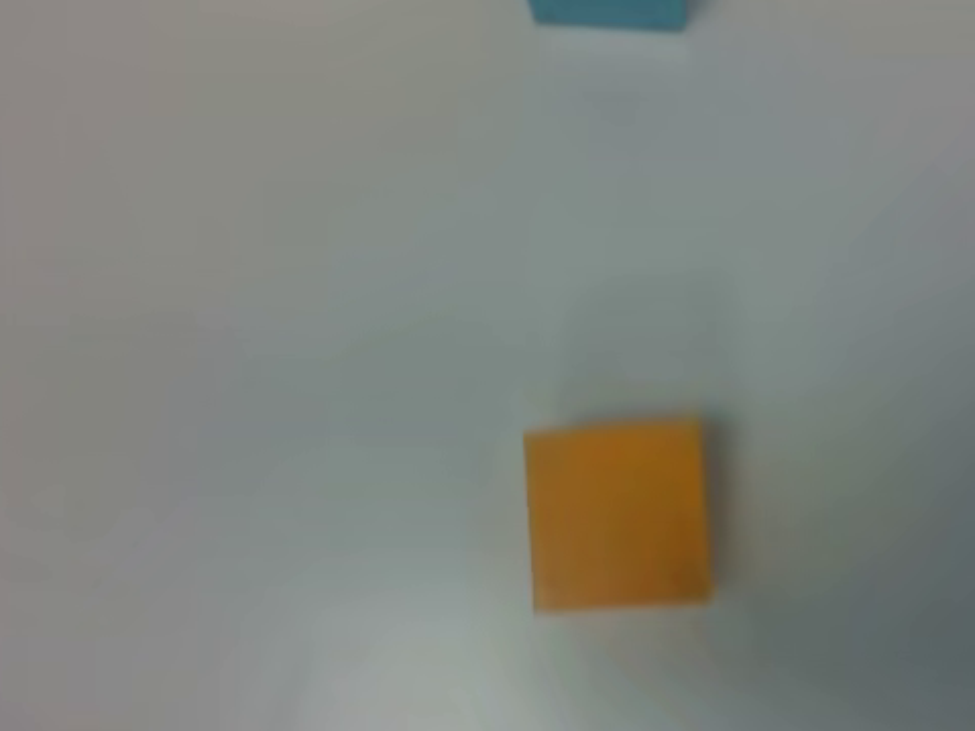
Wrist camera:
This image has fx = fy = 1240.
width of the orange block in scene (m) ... 0.039
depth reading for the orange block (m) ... 0.276
